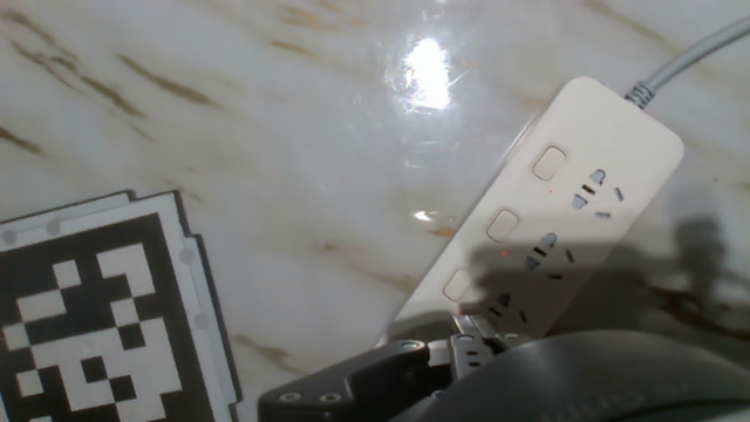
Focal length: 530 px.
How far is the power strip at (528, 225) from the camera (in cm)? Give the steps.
True size ≈ 7.3 cm
Edges: (486, 193), (591, 274)
Size in pixels = sqrt((591 - 486)^2 + (274 - 193)^2) = 133 px
Depth = focal length * true size / size in pixels = 530 * 7.3 / 133 = 29.1 cm
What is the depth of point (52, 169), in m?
0.355
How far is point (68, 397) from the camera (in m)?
0.366
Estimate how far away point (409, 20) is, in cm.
31.8
